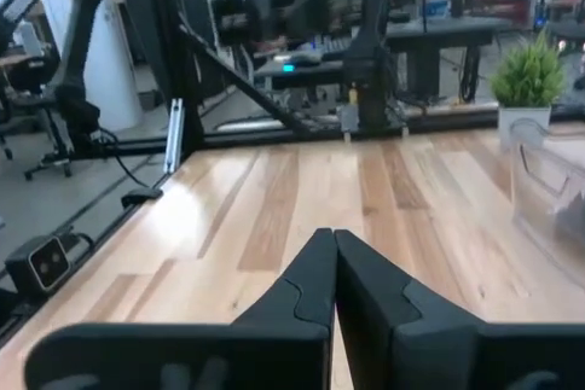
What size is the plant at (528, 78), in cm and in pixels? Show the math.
Real size ≈ 9.3 cm
Edges: (512, 51), (545, 106)
Size in pixels = √((545 − 512)² + (106 − 51)²) = 64 px
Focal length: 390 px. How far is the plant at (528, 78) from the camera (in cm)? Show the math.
Depth = focal length × real size ÷ size in pixels = 390 × 9.3 ÷ 64 = 56.7 cm
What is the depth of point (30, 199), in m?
2.960
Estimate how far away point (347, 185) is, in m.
0.564
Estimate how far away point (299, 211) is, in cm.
50.7
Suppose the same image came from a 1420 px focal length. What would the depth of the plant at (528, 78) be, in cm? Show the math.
Depth = focal length × real size ÷ size in pixels = 1420 × 9.3 ÷ 64 = 206.3 cm
